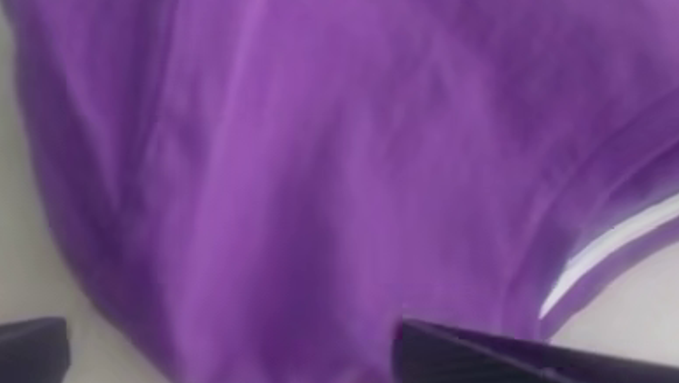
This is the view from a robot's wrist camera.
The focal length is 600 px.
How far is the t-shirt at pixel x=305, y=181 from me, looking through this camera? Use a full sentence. The distance between the lens and the t-shirt at pixel x=305, y=181 is 153 millimetres.
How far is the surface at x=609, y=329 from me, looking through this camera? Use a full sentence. The distance between the lens and the surface at x=609, y=329 is 195 millimetres.
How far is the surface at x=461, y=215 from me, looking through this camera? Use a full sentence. The distance between the lens and the surface at x=461, y=215 is 166 millimetres.
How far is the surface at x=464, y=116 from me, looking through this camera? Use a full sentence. The distance between the lens and the surface at x=464, y=116 is 167 millimetres.
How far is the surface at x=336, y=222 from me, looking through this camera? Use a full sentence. The distance between the lens and the surface at x=336, y=222 is 153 millimetres.
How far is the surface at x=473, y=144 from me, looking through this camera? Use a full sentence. The distance between the lens and the surface at x=473, y=144 is 167 millimetres.
